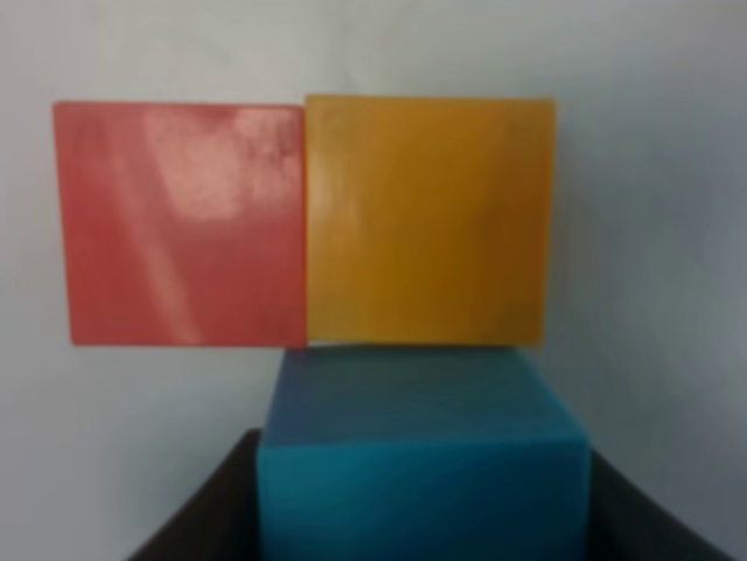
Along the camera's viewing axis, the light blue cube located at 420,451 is 10.1cm out.
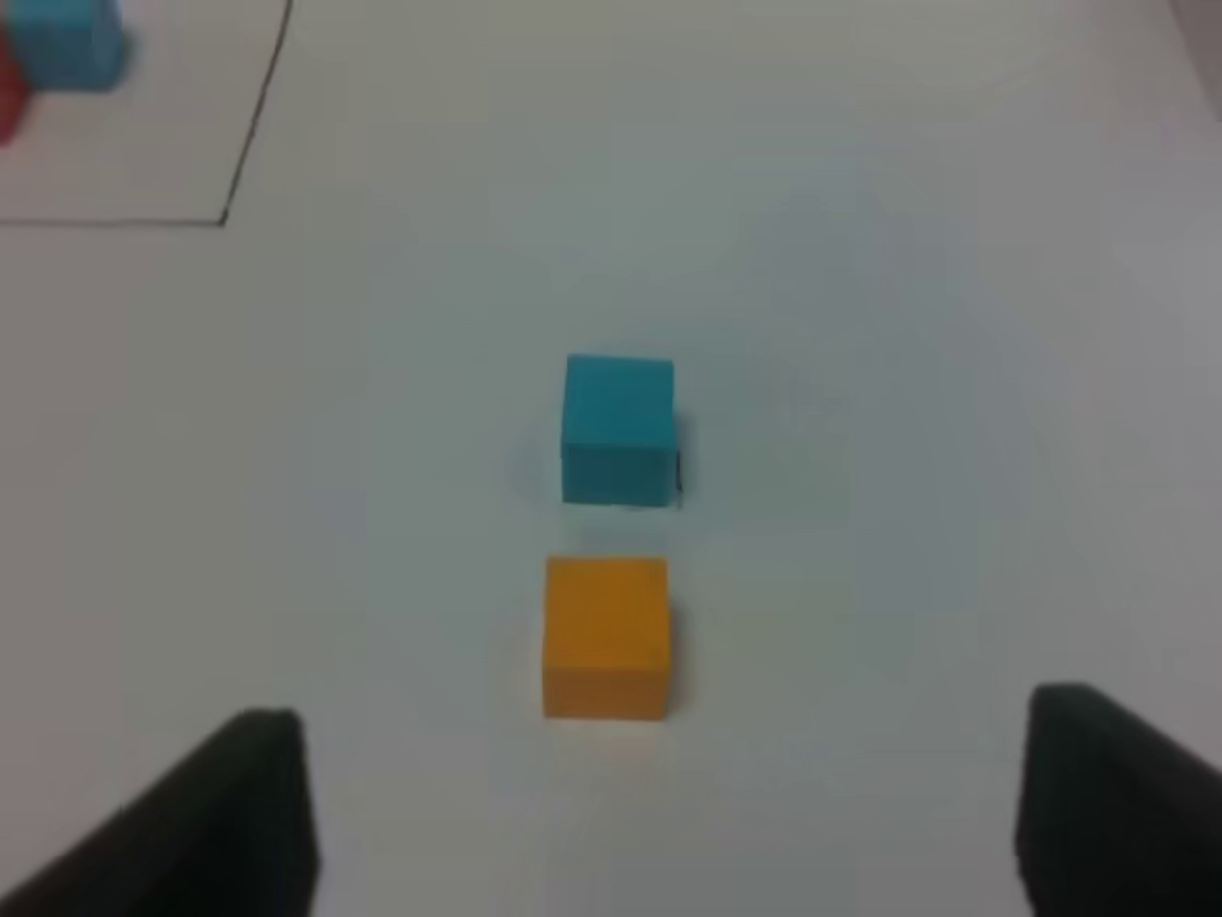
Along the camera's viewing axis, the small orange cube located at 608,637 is 36.8cm out.
